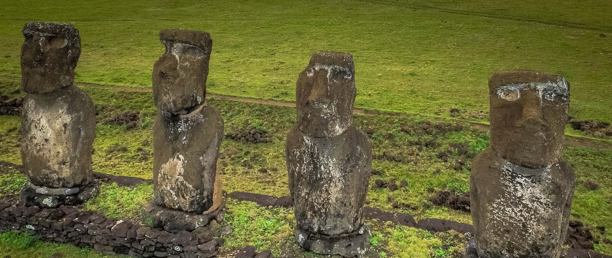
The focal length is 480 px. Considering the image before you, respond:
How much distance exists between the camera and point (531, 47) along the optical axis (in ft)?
46.2

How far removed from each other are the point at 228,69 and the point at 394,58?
4738 millimetres

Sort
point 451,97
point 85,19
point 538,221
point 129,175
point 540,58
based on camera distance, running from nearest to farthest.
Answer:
point 538,221 → point 129,175 → point 451,97 → point 540,58 → point 85,19

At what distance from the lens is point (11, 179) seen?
6.50 m

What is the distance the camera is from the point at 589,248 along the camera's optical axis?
5.34 meters

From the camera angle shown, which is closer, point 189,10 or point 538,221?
point 538,221

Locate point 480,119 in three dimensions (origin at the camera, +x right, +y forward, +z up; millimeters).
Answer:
(3324, 9156, 174)

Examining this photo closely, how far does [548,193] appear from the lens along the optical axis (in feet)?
11.8

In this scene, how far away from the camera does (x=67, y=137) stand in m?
5.48

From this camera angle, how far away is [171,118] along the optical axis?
488 cm

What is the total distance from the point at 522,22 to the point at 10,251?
636 inches

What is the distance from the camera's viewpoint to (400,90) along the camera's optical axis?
11039 mm

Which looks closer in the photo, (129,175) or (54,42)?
(54,42)

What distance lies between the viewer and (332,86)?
4.10 m

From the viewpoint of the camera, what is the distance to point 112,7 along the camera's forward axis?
66.8ft

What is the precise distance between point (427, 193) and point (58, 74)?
499 cm

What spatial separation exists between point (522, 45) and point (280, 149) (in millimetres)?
9426

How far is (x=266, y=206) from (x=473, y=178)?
2613mm

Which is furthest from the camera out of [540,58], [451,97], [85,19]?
[85,19]

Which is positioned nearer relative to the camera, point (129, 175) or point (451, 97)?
point (129, 175)

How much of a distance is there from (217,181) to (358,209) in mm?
1603

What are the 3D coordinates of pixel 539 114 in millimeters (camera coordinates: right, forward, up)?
(1678, 3451, 107)

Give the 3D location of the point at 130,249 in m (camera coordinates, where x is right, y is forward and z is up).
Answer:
(-1.89, 5.19, -1.30)
